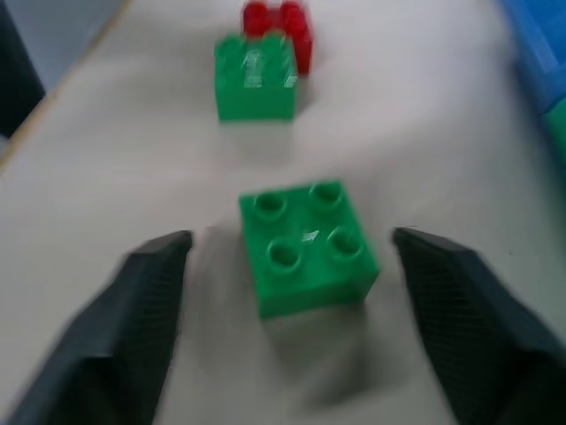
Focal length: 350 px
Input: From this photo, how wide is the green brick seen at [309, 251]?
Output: Approximately 3.1 cm.
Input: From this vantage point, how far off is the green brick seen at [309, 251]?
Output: Approximately 9.1 cm.
